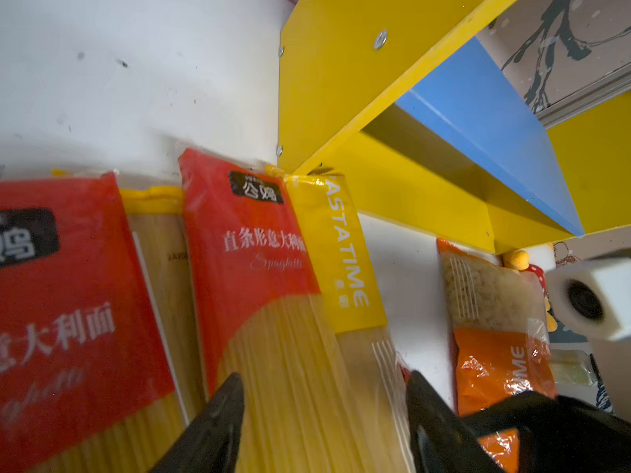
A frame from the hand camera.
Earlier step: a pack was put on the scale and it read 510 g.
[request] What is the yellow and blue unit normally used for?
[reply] Holding or displaying items
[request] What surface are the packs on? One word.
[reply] Table
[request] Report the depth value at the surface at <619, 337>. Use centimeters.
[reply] 11.8 cm
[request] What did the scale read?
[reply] The scale read 510 g.
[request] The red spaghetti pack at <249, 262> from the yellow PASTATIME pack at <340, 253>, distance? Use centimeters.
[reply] 9.4 cm
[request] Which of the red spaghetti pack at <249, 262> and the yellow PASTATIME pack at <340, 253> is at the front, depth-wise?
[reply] the red spaghetti pack
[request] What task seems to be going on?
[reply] Picking up pasta packs
